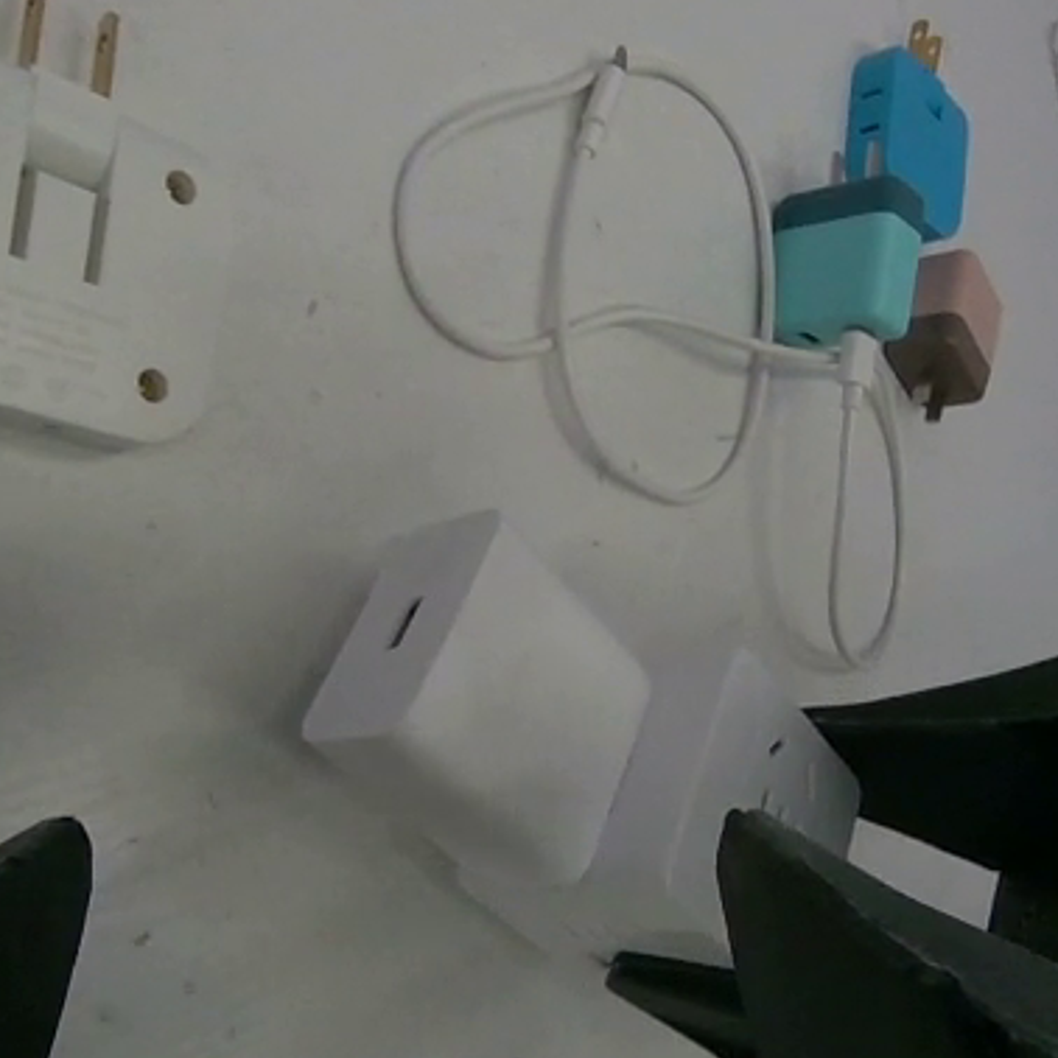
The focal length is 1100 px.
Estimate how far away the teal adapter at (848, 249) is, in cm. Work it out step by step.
True size ≈ 4.5 cm
Opposite edges: (846, 184), (851, 329)
Apparent size = √((851 - 846)² + (329 - 184)²) = 145 px
Distance = focal length · true size / apparent size = 1100 · 4.5 / 145 = 34.1 cm
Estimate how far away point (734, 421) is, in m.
0.35
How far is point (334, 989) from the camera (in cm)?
24.8
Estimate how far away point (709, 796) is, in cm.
21.6
